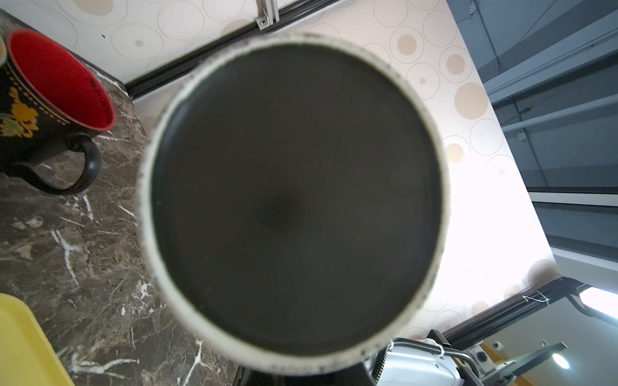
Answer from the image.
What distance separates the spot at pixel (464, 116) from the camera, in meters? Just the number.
0.656

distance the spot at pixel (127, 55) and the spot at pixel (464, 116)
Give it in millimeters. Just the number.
929

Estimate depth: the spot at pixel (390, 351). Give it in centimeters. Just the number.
29.6

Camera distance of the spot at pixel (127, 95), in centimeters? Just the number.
54.8

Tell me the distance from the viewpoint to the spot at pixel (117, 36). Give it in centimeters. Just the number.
47.6

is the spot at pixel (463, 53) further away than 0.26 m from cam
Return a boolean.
true

